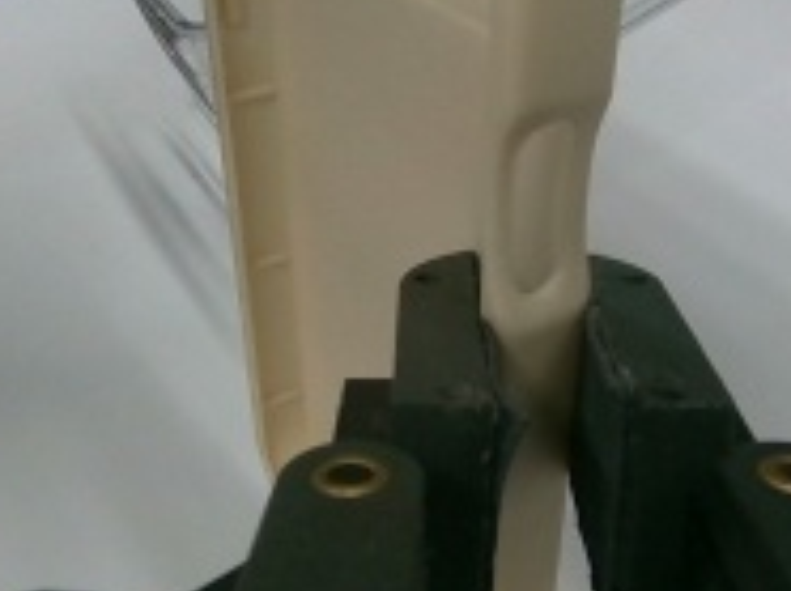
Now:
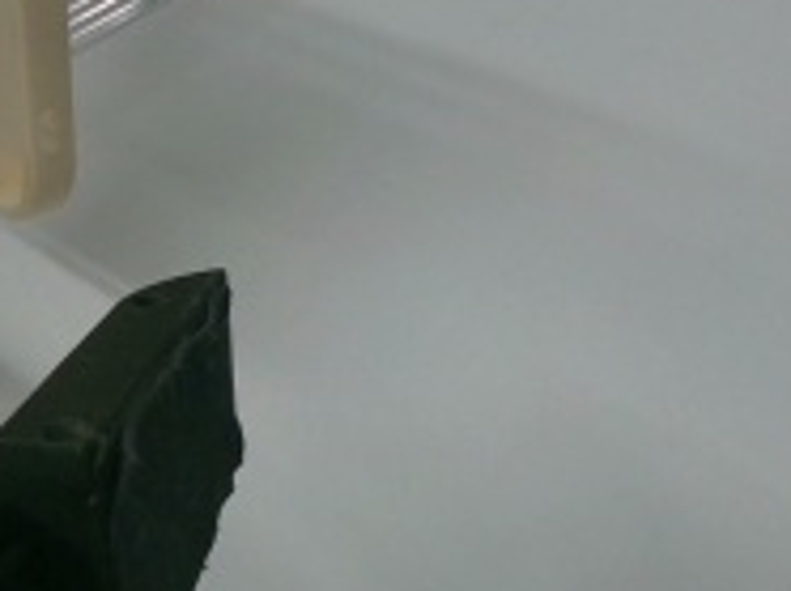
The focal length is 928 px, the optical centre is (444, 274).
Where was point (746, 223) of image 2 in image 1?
out of view
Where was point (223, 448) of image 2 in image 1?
on the gripper
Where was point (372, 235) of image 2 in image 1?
out of view
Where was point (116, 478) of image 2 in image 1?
on the gripper
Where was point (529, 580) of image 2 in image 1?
out of view
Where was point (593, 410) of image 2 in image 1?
out of view
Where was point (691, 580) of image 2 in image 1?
out of view
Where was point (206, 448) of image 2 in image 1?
on the gripper
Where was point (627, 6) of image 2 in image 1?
out of view
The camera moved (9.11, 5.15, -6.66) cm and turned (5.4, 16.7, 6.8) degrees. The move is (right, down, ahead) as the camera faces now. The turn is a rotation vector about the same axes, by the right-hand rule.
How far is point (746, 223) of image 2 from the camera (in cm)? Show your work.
Match in image 1: out of view, so can't triangulate
Estimated depth ≈ 26.3 cm
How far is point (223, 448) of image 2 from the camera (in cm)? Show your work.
Match in image 1: it moves with the camera, so can't triangulate
Estimated depth ≈ 9.1 cm
